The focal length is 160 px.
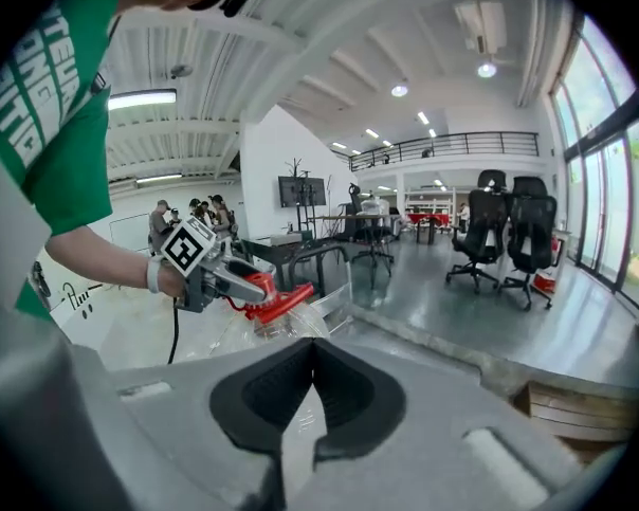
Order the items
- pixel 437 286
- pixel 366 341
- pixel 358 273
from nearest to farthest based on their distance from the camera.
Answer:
1. pixel 366 341
2. pixel 437 286
3. pixel 358 273

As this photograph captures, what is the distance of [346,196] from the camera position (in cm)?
470.3

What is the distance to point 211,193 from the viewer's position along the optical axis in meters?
4.141

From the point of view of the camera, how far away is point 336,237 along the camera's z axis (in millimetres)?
4515

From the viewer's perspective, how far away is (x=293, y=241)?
1.301 metres

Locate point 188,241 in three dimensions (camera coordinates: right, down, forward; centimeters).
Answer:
(-19.9, -2.3, 20.2)

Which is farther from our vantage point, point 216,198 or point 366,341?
point 216,198

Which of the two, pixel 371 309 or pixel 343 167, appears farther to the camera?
pixel 343 167

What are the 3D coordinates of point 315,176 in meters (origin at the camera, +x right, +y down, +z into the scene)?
(-0.088, -2.037, 3.867)

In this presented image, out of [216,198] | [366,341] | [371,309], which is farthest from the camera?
[216,198]

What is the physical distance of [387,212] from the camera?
3.734 metres

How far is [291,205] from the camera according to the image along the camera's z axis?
3409mm

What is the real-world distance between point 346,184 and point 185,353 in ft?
17.044

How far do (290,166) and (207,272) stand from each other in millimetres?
3795

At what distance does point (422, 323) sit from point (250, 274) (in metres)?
1.217

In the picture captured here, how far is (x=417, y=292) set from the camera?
4.692ft

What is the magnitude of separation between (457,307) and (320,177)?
156.10 inches

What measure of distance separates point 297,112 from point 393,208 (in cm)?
610.7

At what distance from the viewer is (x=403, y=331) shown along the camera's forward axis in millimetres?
1024

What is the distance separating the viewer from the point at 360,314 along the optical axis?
130.3cm

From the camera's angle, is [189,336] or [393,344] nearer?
[393,344]

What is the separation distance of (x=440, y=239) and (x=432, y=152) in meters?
3.494

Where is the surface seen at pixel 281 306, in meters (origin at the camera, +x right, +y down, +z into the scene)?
(-0.055, 0.075, 0.225)
